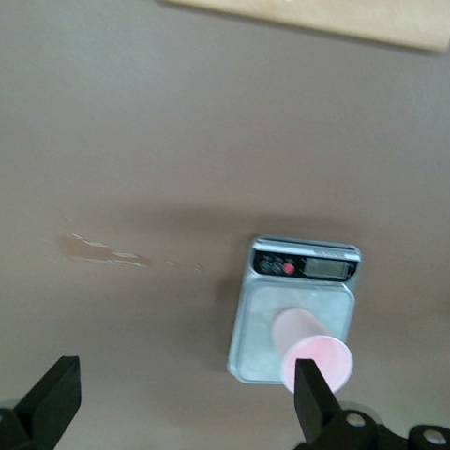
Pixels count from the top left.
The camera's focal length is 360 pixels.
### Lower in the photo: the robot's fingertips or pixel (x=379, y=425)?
pixel (x=379, y=425)

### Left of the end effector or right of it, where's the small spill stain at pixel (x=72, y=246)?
left

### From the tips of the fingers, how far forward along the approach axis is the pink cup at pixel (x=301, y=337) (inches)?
around 8.6 inches

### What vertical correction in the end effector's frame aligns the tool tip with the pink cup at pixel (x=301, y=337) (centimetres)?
down 7.3 centimetres

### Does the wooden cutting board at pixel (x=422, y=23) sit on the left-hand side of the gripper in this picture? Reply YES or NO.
NO

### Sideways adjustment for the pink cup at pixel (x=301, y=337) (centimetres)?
right 10.5 centimetres

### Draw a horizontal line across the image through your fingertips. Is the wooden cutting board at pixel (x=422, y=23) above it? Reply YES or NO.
YES

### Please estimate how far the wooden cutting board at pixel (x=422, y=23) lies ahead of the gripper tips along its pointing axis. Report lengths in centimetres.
around 26.0 centimetres

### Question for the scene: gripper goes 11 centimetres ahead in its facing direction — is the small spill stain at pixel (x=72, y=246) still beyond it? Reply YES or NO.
YES

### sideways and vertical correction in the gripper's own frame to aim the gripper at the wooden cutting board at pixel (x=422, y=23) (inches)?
right 9.6 inches, up 10.6 inches

